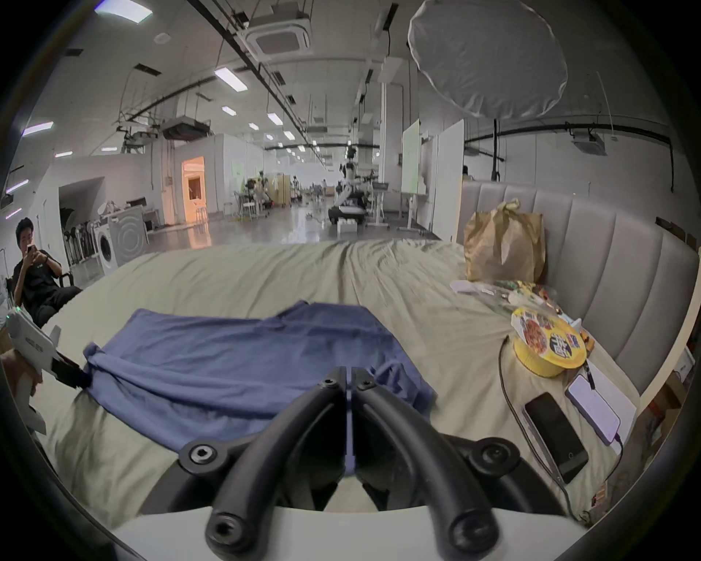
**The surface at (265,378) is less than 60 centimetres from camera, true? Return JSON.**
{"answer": true}

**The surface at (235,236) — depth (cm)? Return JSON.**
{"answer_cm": 353.5}

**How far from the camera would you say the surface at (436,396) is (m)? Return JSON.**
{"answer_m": 0.253}

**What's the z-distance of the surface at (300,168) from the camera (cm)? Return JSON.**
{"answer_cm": 625.4}

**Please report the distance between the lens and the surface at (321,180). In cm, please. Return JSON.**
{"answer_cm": 640.1}

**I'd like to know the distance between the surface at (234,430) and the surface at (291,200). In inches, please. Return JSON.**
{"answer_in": 278.9}

